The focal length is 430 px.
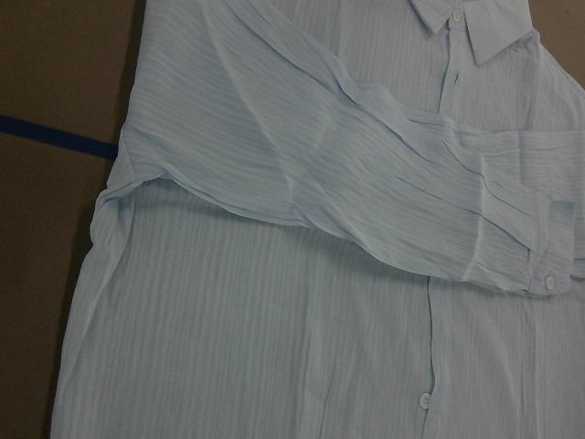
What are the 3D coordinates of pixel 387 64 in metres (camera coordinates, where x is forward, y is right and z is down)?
(0.377, 0.083, -0.140)

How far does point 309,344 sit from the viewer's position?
30.3 cm

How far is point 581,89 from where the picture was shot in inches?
20.16

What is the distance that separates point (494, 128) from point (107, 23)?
360 mm

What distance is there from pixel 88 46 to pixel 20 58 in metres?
0.039

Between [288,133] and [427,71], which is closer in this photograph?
[288,133]

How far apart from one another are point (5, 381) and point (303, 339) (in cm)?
17.9

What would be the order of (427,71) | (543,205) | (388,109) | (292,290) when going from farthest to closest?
(543,205), (427,71), (388,109), (292,290)

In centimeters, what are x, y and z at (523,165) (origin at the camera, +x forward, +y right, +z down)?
(43.9, 23.8, -5.8)

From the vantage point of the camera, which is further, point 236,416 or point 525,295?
point 525,295

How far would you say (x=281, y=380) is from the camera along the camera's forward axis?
0.965 feet

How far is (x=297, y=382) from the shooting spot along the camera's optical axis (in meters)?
0.299

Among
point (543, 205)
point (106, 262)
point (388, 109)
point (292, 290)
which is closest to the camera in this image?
point (106, 262)

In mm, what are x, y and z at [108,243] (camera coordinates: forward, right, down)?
(252, -110, 13)

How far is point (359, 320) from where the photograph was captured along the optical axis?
32.9cm

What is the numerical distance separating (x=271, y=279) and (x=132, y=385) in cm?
10.9

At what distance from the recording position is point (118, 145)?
0.266 metres

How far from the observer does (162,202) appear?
0.274 metres

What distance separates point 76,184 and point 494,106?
1.288 ft

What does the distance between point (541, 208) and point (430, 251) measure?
0.558 feet

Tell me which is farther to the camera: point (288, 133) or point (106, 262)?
point (288, 133)

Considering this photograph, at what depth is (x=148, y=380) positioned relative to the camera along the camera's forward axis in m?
0.257

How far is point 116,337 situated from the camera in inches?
9.92
